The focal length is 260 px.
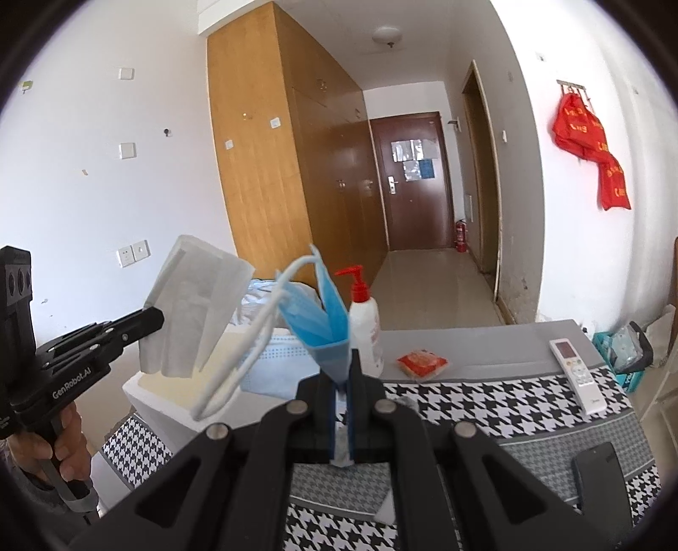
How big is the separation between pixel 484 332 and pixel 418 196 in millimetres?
3381

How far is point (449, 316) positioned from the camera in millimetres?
1920

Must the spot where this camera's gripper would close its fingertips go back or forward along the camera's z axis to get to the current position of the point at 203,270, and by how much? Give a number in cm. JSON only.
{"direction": "forward", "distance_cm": 4.5}

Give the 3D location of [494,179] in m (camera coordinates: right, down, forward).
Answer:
(1.525, -1.078, 2.064)

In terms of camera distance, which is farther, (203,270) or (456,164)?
(456,164)

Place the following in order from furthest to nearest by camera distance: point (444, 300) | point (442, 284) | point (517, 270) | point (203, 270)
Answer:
1. point (442, 284)
2. point (444, 300)
3. point (517, 270)
4. point (203, 270)

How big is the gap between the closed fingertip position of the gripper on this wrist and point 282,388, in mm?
56

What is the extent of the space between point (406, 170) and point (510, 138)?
2345 mm

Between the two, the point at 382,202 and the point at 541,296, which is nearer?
the point at 541,296

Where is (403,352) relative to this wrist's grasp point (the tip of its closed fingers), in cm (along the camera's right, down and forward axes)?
(12.2, 8.6, 35.0)

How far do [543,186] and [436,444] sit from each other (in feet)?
4.386

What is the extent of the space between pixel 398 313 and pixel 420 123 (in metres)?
2.734

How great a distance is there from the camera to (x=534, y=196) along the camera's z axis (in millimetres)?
993

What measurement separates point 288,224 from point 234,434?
1.491 m

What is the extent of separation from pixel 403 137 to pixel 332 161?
2.035 m

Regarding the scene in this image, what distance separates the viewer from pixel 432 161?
3.164m

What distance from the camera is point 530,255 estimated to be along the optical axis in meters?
1.159

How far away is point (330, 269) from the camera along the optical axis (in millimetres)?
1723

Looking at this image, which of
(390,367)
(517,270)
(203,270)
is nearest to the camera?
(203,270)

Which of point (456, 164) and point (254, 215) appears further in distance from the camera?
point (456, 164)

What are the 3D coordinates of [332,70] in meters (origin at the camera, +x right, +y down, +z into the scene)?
(-0.070, -2.072, 1.817)

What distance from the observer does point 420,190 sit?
3.397m

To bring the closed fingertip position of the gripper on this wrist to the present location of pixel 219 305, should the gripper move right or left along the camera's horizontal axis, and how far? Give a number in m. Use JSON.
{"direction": "left", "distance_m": 0.096}

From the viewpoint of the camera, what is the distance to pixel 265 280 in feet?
5.463

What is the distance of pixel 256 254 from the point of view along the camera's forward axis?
1626mm

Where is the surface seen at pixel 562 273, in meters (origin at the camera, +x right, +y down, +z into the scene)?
(1.153, -0.078, 0.975)

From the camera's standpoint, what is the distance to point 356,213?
7.658 feet
